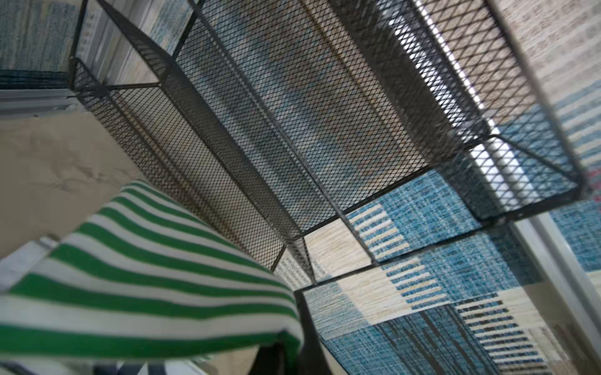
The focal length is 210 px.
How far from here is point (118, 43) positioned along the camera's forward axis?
0.324 meters

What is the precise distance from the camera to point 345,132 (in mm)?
288

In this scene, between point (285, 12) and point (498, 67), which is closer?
point (498, 67)

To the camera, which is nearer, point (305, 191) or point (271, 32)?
point (271, 32)

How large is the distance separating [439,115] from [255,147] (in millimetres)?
243

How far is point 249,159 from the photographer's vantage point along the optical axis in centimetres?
34.5

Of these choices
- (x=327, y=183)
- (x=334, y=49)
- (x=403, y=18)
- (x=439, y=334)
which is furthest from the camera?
(x=439, y=334)

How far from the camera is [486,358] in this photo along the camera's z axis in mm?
350

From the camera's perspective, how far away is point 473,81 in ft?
0.738

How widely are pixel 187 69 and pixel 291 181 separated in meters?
0.221

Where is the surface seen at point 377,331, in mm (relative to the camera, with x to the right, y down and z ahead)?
(166, 268, 400)

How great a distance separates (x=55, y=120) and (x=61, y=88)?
0.267 feet

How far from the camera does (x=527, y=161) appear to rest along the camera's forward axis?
21.4 cm

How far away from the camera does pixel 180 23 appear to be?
295mm

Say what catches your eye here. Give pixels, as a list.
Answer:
- black mesh shelf [292,130]

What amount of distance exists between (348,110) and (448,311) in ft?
1.125

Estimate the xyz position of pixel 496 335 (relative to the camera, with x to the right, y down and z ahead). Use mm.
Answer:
(323, 225, 329)

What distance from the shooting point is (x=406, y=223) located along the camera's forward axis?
12.20 inches
